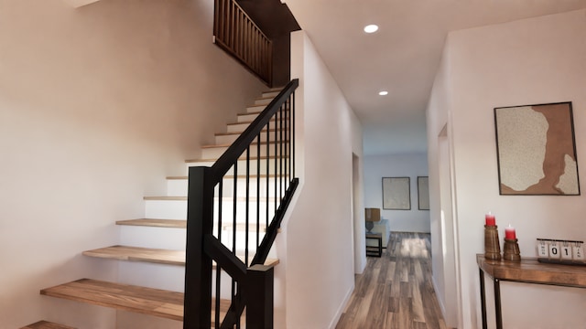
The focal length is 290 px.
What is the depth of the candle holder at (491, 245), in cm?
195.7
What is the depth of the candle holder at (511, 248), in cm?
191.0
